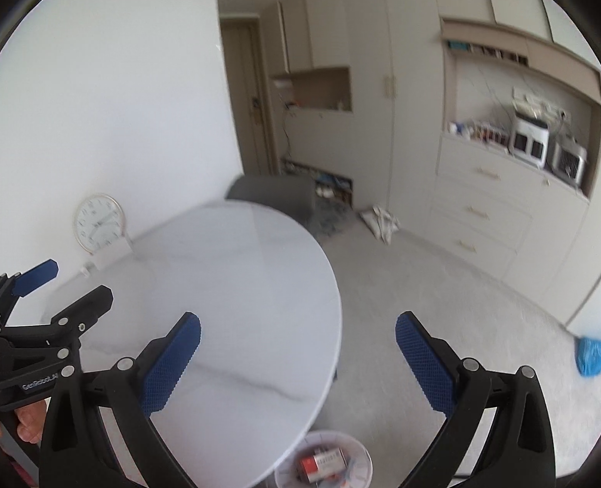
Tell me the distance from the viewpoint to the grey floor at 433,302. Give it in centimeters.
roughly 138.1 cm
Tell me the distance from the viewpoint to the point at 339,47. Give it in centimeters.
roughly 146.0 cm
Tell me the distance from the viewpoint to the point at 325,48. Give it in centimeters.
roughly 155.2 cm
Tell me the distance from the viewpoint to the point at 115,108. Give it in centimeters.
roughly 60.1 cm
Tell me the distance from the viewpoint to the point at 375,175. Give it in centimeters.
roughly 195.5 cm
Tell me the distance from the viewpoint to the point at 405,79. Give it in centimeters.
roughly 126.1 cm
